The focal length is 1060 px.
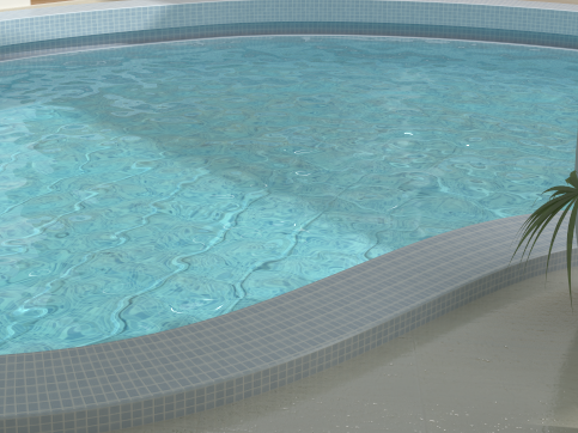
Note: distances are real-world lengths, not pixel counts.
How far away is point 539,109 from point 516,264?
3571mm

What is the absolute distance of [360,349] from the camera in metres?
3.34

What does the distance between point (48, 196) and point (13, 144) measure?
99 cm

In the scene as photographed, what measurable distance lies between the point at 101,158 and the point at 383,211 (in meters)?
1.70

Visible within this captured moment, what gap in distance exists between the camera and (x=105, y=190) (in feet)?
17.9

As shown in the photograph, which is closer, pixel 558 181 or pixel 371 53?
pixel 558 181

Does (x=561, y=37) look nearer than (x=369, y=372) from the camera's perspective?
No

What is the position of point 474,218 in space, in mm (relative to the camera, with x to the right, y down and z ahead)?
(894, 4, 5225)

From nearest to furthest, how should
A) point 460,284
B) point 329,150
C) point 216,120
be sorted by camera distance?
point 460,284 → point 329,150 → point 216,120

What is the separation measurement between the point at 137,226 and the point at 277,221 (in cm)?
67

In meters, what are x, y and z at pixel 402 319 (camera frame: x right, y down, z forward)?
(0.36, 0.33, 3.45)

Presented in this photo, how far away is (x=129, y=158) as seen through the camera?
5.98 m

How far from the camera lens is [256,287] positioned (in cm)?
440

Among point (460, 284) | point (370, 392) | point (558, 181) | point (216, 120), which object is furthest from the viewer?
point (216, 120)

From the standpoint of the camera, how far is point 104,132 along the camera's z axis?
6471mm

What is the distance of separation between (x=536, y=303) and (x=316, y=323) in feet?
2.79

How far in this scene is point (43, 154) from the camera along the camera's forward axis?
601cm

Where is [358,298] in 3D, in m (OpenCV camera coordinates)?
(0.22, 0.27, 3.53)

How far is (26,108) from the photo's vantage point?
6959 mm

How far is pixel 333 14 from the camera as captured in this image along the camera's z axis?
9430 millimetres

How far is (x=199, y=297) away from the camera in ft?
14.1

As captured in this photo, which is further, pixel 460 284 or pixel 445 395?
pixel 460 284

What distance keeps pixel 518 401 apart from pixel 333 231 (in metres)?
2.00
